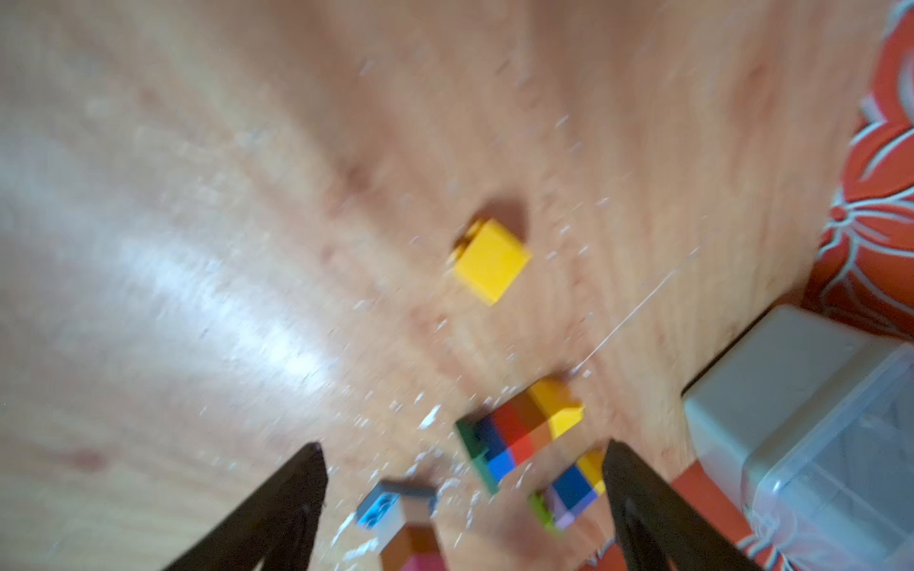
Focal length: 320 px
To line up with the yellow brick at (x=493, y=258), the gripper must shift right.
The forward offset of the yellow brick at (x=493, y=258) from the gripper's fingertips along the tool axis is 9.5 centimeters.
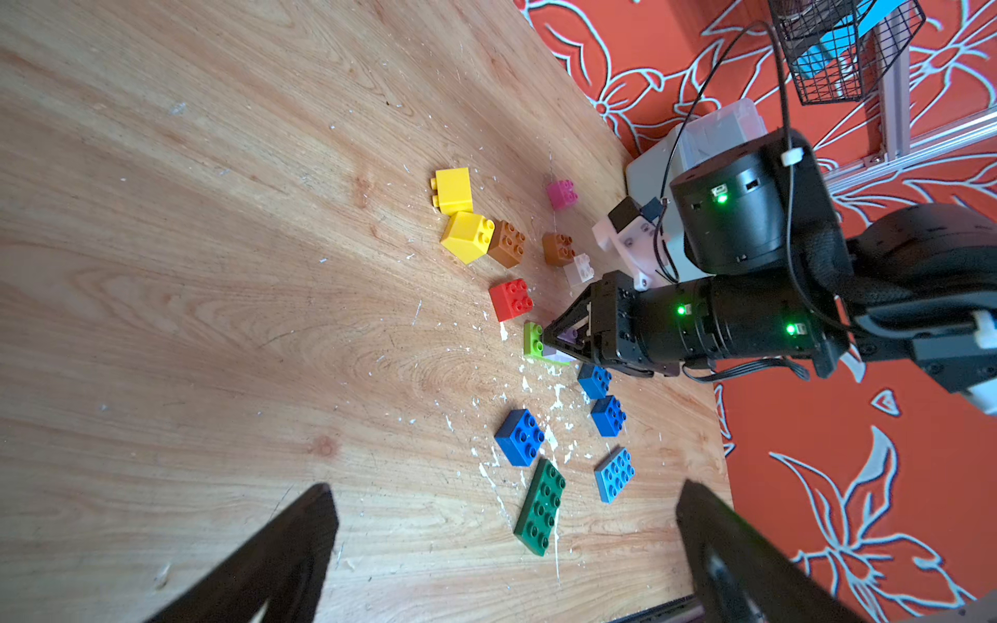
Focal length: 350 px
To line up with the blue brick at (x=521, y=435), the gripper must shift right.
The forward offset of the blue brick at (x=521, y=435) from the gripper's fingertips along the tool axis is 15.8 centimeters.
